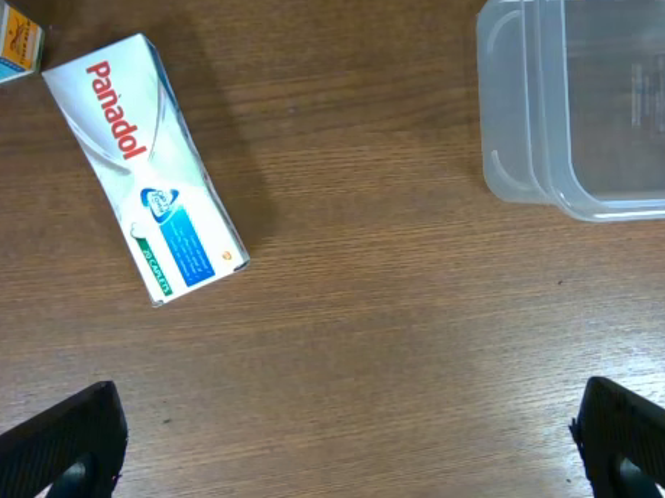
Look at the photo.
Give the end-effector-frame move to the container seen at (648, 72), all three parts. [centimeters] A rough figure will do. 17 cm right, 4 cm up and 22 cm forward, gripper frame.
